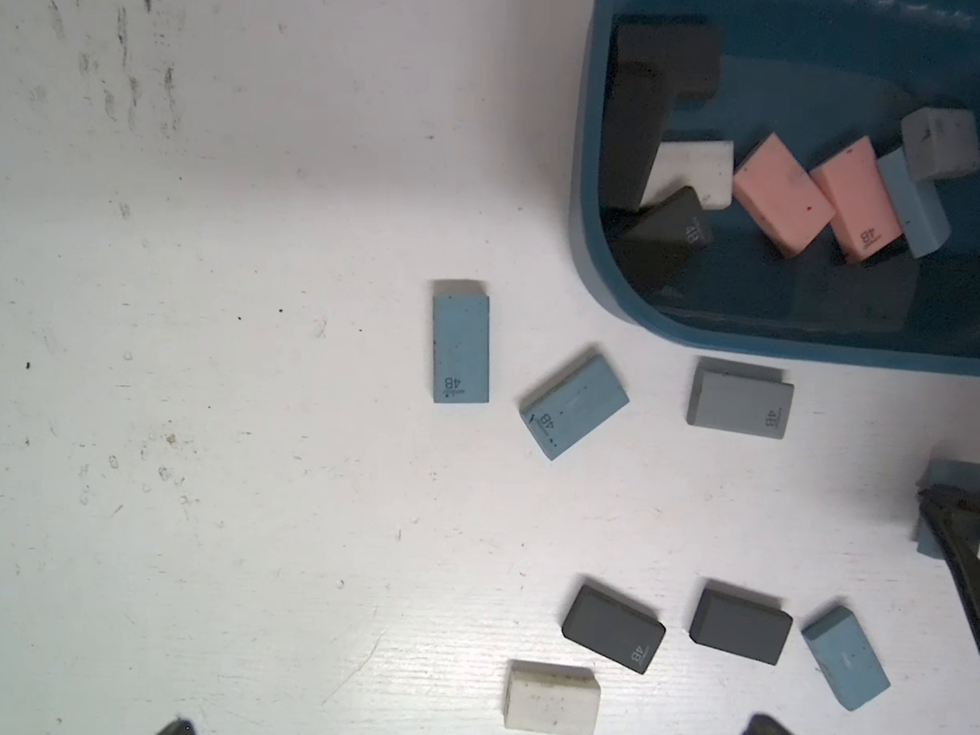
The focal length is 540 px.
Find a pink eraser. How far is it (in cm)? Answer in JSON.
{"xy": [778, 194], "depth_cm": 23.6}
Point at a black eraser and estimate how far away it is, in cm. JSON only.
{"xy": [606, 626], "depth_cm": 25.9}
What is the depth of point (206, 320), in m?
0.238
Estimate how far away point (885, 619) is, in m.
0.278
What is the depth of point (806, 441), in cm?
26.3
